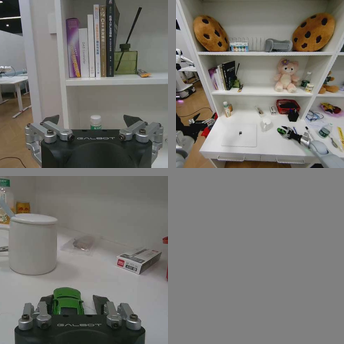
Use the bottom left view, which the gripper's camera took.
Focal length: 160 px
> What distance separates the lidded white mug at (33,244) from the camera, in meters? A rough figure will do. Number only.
0.26
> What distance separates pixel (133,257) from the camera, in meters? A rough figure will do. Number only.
0.37
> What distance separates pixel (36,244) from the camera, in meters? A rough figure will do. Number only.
0.26
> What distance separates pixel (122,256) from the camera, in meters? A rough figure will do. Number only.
0.37
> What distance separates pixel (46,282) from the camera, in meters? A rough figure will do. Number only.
0.26
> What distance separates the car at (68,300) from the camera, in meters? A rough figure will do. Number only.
0.19
